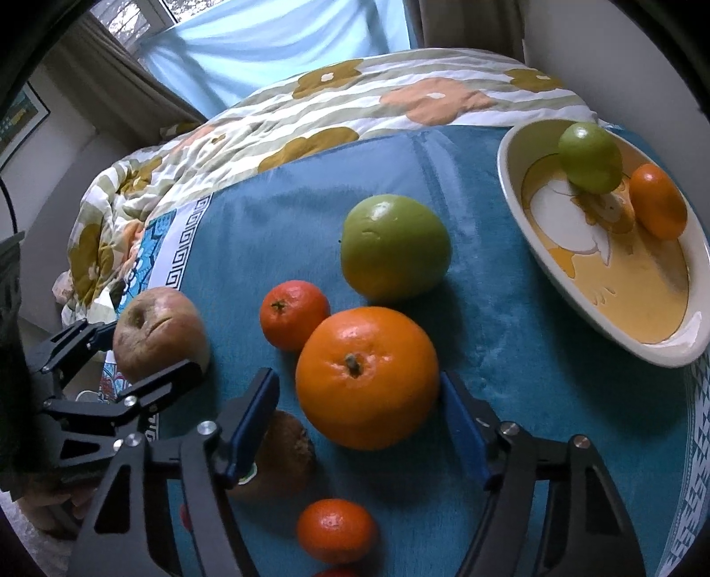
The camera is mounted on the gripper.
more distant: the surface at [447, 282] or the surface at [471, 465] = surface at [447, 282]
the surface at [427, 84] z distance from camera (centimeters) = 55.9
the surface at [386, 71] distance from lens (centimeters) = 64.3
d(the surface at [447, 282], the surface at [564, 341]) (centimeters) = 7.4
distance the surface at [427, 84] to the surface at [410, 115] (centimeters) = 19.2
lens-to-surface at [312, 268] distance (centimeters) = 17.3
